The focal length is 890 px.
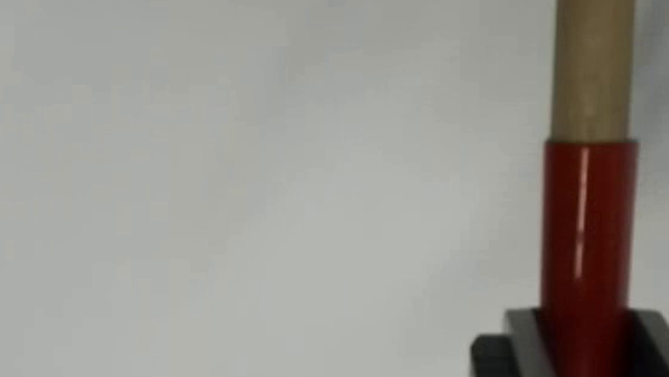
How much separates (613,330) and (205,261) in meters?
0.157

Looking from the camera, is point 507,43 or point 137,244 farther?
point 137,244

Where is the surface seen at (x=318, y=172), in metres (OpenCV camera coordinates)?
(-0.004, -0.004, 0.262)

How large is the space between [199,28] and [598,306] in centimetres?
15.0

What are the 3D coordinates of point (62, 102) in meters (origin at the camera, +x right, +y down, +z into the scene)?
(-0.081, -0.025, 0.281)

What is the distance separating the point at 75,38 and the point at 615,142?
0.175 metres

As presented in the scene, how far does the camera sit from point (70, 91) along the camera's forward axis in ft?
0.915

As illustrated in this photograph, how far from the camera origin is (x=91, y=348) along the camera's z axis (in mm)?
310

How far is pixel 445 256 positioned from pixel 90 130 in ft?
0.377

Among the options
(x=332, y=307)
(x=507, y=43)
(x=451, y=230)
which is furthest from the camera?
(x=332, y=307)

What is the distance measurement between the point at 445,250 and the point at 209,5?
95 mm

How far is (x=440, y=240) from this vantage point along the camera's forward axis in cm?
25.6

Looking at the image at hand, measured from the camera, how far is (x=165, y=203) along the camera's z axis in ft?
0.922

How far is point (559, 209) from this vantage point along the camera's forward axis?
156 millimetres

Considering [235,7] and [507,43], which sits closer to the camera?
[507,43]

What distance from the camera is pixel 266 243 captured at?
275mm

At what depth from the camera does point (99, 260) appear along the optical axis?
296 mm

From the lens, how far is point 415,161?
0.251m

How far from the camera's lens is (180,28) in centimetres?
26.1

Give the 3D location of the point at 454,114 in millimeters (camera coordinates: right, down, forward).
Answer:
(33, -20, 243)

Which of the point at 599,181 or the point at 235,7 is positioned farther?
the point at 235,7

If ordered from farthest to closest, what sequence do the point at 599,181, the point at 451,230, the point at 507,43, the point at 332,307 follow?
the point at 332,307, the point at 451,230, the point at 507,43, the point at 599,181

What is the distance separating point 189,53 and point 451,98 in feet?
0.252
